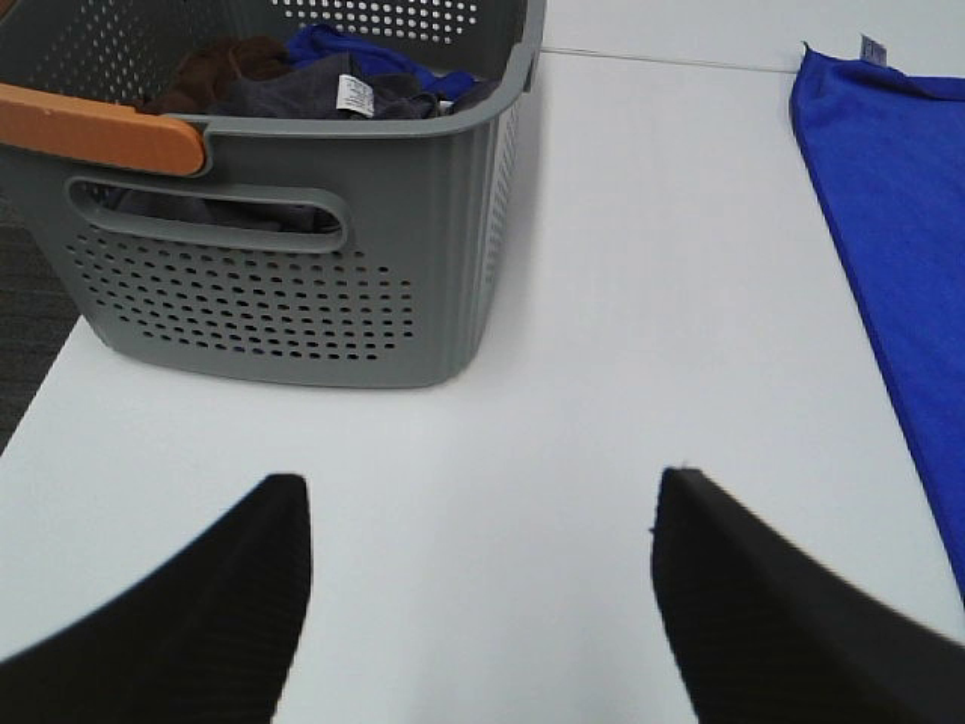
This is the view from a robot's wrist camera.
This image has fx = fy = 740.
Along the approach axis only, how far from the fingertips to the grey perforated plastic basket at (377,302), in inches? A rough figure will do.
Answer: roughly 10 inches
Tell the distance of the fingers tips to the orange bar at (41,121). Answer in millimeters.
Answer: roughly 258 millimeters
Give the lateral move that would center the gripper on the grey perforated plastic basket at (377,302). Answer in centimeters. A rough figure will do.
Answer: 5 centimeters to the left
